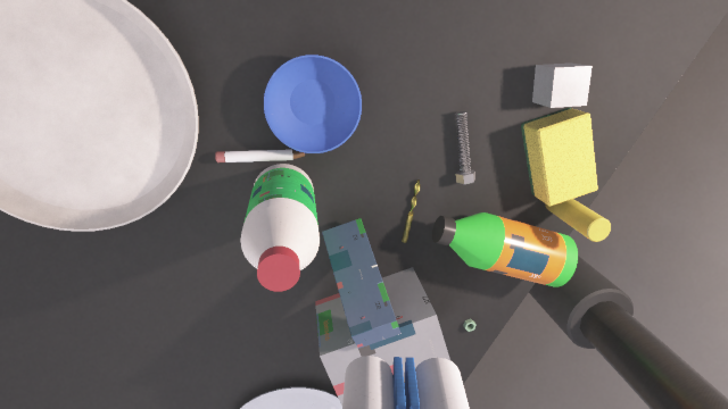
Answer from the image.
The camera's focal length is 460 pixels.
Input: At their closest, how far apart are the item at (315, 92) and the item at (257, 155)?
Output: 12 millimeters
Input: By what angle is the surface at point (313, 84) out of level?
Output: 3 degrees
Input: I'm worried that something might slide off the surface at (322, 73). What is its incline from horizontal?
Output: 30 degrees
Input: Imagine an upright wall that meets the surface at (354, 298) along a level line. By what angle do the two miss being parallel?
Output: 32 degrees
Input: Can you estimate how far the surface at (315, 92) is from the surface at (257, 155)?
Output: 84 millimeters
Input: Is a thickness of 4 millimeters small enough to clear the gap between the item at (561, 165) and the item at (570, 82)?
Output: yep
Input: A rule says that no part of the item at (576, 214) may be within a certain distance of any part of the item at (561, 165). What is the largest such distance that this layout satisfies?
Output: 4 millimeters
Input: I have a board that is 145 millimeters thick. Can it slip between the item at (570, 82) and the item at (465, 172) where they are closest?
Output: nope
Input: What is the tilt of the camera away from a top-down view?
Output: 22 degrees
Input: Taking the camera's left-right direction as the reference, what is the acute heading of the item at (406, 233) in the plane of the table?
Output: 79 degrees
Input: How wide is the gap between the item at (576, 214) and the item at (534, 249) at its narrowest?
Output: 16 millimeters
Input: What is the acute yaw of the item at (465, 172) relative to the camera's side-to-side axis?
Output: 82 degrees
